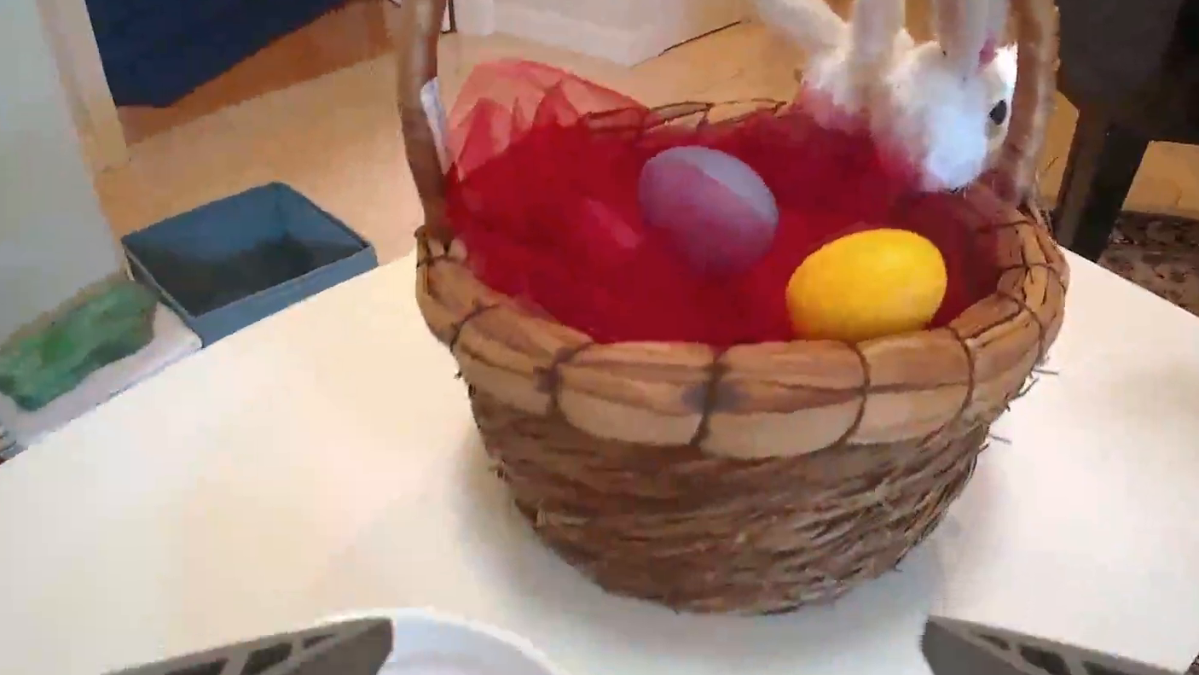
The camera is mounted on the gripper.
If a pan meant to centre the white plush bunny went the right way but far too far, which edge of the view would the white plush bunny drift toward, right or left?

left

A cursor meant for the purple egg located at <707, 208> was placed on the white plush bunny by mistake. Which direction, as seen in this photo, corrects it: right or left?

left

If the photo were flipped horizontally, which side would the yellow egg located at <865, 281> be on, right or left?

left

